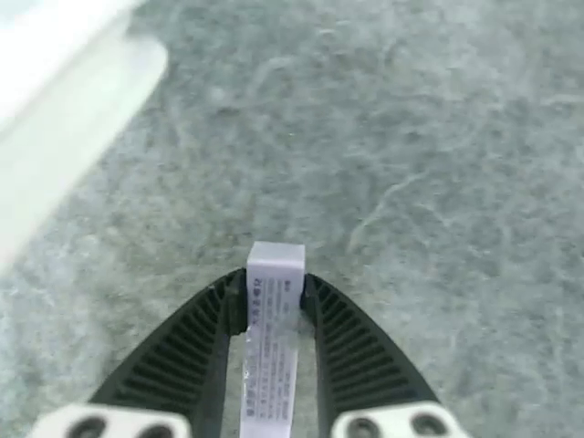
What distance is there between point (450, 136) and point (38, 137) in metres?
0.173

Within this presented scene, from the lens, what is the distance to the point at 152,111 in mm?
173

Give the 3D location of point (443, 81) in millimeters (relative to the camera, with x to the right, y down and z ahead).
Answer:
(58, -57, 169)

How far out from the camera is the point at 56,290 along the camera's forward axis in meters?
0.178

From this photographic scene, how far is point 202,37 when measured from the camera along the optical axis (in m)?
0.171

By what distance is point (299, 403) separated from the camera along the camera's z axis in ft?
0.584

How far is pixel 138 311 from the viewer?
0.583 feet

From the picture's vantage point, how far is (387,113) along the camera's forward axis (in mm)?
171

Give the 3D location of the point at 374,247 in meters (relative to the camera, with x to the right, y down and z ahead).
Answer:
(0.031, 0.012, 0.173)

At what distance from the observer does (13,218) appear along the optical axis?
0.178 meters

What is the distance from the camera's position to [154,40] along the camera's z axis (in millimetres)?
172

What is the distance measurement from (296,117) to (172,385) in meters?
0.118

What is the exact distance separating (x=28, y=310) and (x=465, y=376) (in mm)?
190

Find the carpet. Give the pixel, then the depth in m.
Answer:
(438,137), 0.170 m

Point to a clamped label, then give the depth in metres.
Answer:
(272, 311), 0.128 metres

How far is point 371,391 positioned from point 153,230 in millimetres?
122
